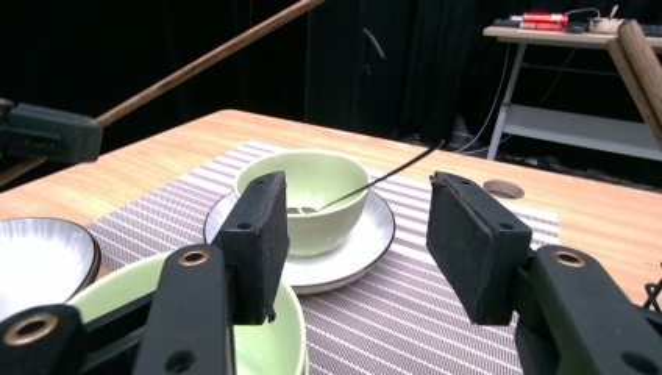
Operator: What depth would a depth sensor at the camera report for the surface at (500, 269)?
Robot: 73 mm
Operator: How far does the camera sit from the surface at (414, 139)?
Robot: 2192 mm
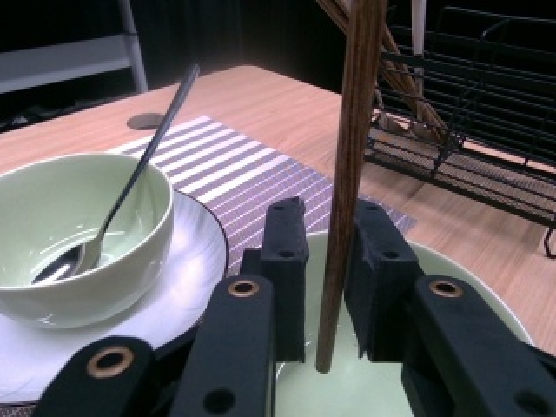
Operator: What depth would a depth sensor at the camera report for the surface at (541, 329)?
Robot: 241 mm
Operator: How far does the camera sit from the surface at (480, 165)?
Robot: 392 mm
